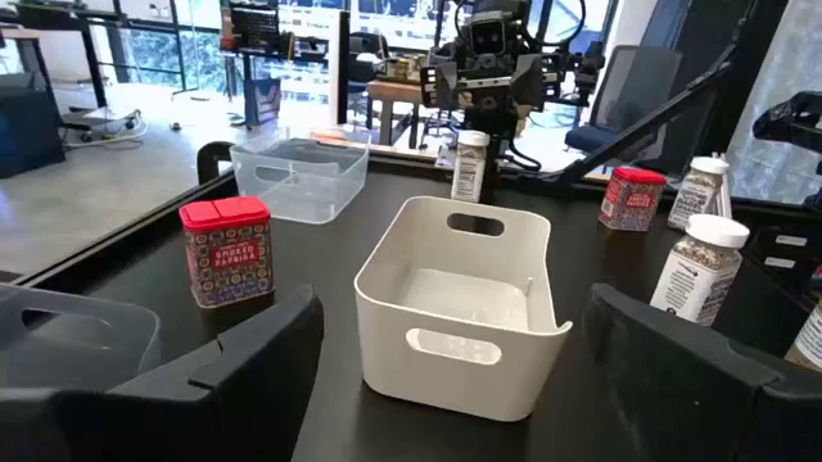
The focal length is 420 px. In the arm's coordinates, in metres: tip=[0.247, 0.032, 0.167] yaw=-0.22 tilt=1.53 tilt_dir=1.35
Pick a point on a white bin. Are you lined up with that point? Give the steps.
White bin: pixel (434, 358)
Going straight down, the gripper lands: below the picture
Offset right in the picture: about 0.013 m
Offset up in the picture: about 0.139 m
Picture right, in the arm's axes = (cos(yaw), sin(yaw)) = (cos(-0.22), sin(-0.22)) = (0.976, -0.218)
Picture up, in the arm's axes = (-sin(yaw), cos(yaw)) = (0.218, 0.976)
Move = offset right * picture right + offset up * picture up = 0.013 * (0.976, -0.218) + 0.139 * (0.218, 0.976) = (0.043, 0.133) m
Goal = tip + move = (0.247, 0.032) + (0.043, 0.133) = (0.290, 0.165) m
Distance to move = sqrt(0.043^2 + 0.133^2) = 0.140 m
Lined up (within 0.02 m)? 0.140 >= 0.02, so no
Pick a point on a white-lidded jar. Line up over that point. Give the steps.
White-lidded jar: pixel (703, 262)
Going straight down, the gripper lands: below the picture
Offset right in the picture: about 0.251 m
Offset up in the picture: about 0.238 m
Picture right, in the arm's axes = (cos(yaw), sin(yaw)) = (cos(-0.22), sin(-0.22)) = (0.976, -0.218)
Picture up, in the arm's axes = (-sin(yaw), cos(yaw)) = (0.218, 0.976)
Move = offset right * picture right + offset up * picture up = 0.251 * (0.976, -0.218) + 0.238 * (0.218, 0.976) = (0.297, 0.178) m
Goal = tip + move = (0.247, 0.032) + (0.297, 0.178) = (0.544, 0.210) m
Distance to move = sqrt(0.297^2 + 0.178^2) = 0.346 m
Lined up to begin with (within 0.02 m)? 0.346 >= 0.02, so no
